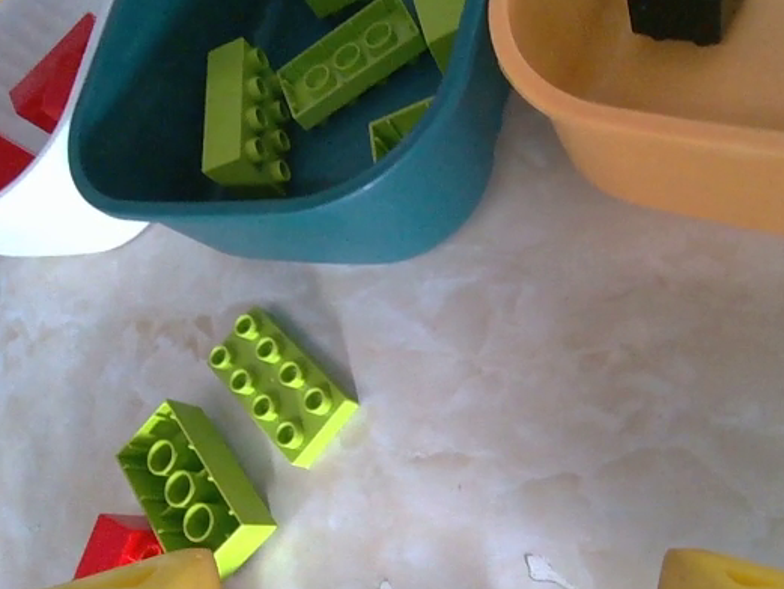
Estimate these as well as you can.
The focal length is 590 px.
Panning a tight window horizontally from the red lego at (50,82) toward the lime green plastic brick at (197,496): is that a pan to the left or right?
right
Rotate the picture so its right edge becomes the top. Is the lime green plastic brick at (197,496) now above or below the red lego at (50,82)?
above
